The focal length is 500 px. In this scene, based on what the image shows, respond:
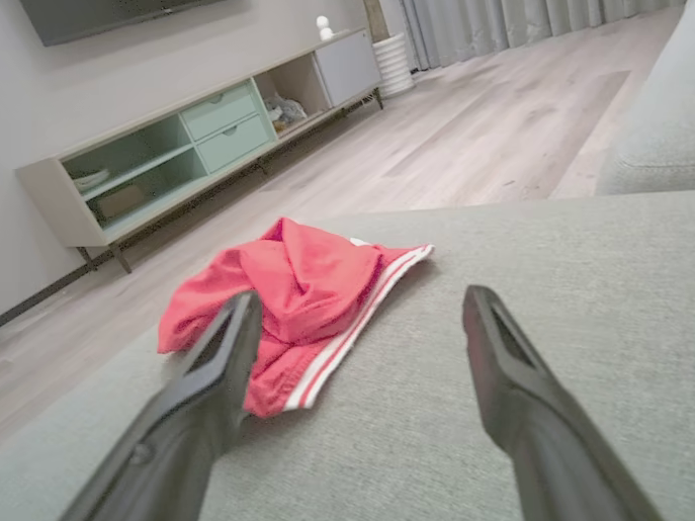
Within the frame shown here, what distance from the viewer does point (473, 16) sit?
3586 millimetres

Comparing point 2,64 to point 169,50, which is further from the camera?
point 169,50

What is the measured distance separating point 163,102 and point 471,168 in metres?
1.568

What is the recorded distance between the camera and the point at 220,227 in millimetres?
2118

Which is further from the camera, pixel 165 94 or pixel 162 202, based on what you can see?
pixel 165 94

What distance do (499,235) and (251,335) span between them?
0.332m

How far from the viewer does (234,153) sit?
7.641 feet

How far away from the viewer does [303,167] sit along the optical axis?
2539 mm

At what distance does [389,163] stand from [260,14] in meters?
1.418

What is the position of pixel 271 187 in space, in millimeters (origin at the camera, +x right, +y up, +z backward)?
(-359, 345, -2392)

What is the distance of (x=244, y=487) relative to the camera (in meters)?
0.261

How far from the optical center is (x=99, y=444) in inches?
13.93

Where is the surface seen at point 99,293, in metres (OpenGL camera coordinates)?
(-0.951, -0.130, -1.933)

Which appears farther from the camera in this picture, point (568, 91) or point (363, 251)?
point (568, 91)

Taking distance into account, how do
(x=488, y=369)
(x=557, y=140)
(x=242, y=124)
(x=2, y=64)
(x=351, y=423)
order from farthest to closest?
(x=242, y=124) → (x=2, y=64) → (x=557, y=140) → (x=351, y=423) → (x=488, y=369)

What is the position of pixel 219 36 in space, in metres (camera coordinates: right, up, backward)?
(-0.670, 1.170, -2.635)

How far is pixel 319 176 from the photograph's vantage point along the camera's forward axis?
2.268m

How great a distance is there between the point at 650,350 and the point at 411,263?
0.167m

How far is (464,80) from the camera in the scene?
3100mm

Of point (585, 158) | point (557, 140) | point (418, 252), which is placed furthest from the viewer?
point (557, 140)

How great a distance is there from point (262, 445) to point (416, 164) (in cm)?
175.4

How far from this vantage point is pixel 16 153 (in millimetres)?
1982

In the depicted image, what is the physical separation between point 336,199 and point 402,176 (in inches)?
10.27
